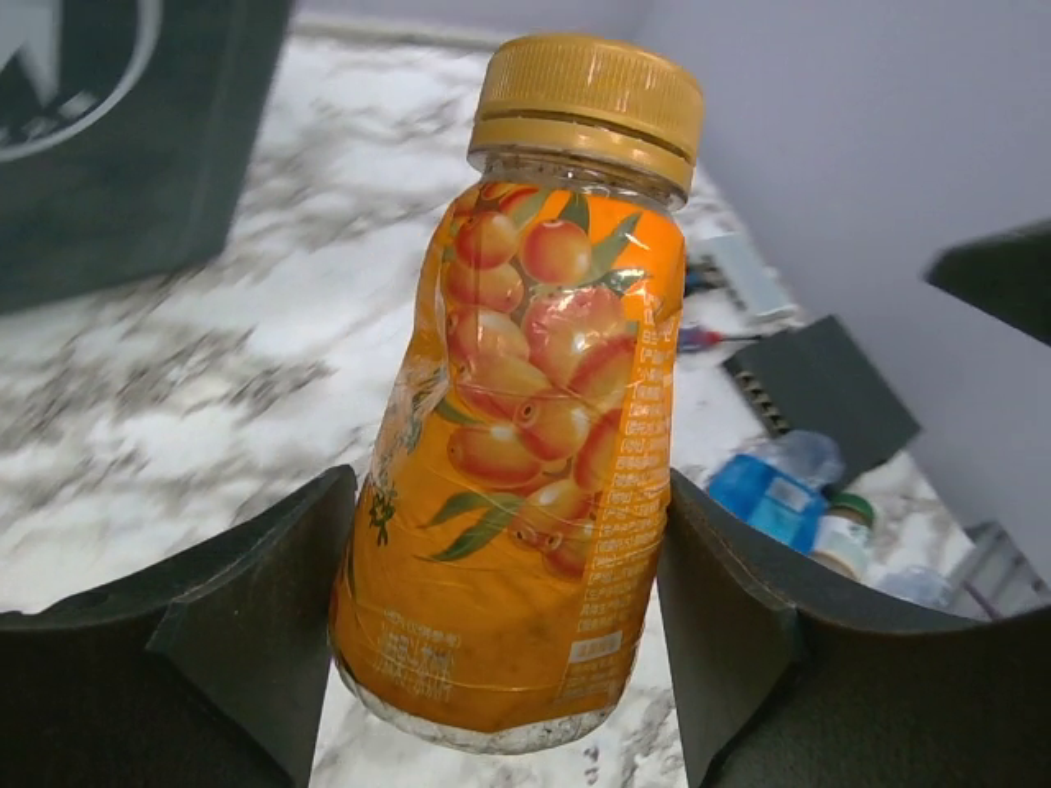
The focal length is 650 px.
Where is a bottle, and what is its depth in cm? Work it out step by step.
Position in the image: (490, 595)
Endpoints: (451, 746), (635, 48)
Size in the image = √((635 - 451)² + (746 - 48)²) = 722 px
Physical size ≈ 11.1 cm
Depth = focal length · physical size / size in the image = 650 · 11.1 / 722 = 10.0 cm
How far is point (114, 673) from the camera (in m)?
0.06
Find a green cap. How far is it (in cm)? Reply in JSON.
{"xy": [851, 501], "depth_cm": 53.7}
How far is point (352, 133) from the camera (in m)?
0.54
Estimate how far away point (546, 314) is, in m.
0.09
